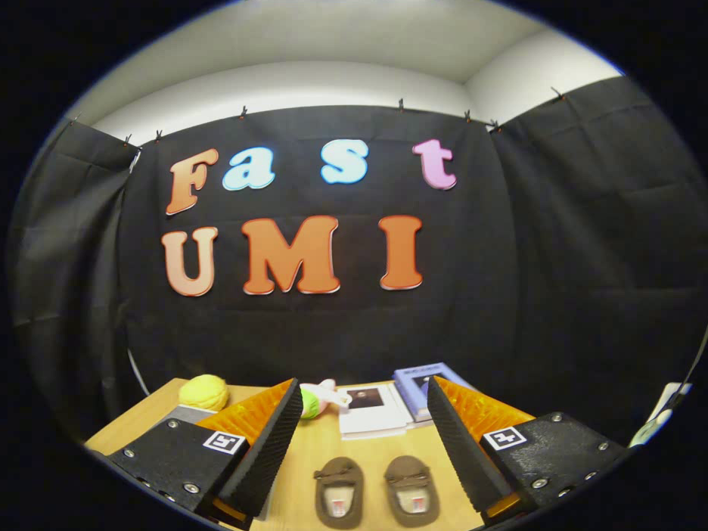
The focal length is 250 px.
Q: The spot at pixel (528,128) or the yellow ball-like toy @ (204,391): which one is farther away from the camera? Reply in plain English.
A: Of the spot at pixel (528,128) and the yellow ball-like toy @ (204,391), the camera is farther from the spot at pixel (528,128).
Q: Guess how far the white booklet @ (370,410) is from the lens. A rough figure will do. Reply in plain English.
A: Relative to the camera, the white booklet @ (370,410) sits at a depth of 53 cm.
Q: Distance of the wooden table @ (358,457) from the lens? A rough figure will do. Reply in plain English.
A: The camera sees the wooden table @ (358,457) at a depth of 37 cm.
